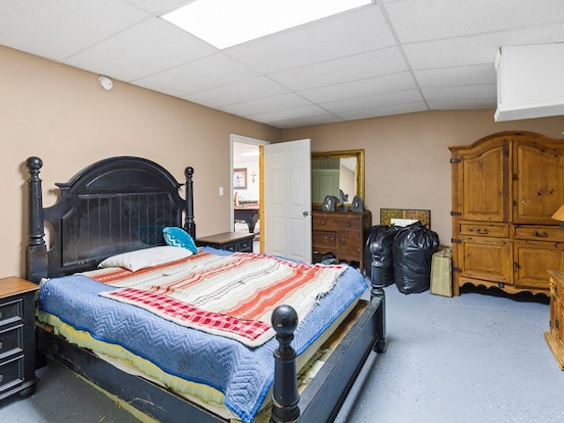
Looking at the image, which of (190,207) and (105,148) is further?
(190,207)

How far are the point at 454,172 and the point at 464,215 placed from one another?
1.65 ft

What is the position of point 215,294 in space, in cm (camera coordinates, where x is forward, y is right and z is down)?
(200, -41, 51)

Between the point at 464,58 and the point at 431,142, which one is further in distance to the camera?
the point at 431,142

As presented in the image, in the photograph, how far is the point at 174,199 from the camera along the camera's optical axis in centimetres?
355

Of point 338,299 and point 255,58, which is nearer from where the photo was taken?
point 338,299

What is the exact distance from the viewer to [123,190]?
9.94 ft

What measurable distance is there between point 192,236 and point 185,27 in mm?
2269

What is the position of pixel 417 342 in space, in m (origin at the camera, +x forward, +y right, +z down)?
(2.72, 1.11, 1.08)

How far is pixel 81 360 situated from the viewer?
1.95 meters

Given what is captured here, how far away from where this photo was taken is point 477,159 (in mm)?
3678

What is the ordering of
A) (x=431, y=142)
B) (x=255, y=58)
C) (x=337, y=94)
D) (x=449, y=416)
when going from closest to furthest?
(x=449, y=416) < (x=255, y=58) < (x=337, y=94) < (x=431, y=142)

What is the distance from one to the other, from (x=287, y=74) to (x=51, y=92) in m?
1.94

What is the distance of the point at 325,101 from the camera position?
392 cm

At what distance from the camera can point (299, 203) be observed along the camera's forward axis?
4881mm

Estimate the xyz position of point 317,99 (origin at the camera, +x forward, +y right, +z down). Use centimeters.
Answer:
(383, 40, -130)

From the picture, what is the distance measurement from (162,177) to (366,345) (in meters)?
2.51

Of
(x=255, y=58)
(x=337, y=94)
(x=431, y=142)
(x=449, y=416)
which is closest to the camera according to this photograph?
(x=449, y=416)

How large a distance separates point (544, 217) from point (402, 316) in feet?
5.79

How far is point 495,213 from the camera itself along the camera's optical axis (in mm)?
3613

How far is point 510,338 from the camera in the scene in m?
2.78

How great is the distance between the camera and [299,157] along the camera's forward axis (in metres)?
4.85

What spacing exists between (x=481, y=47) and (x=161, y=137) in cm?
297
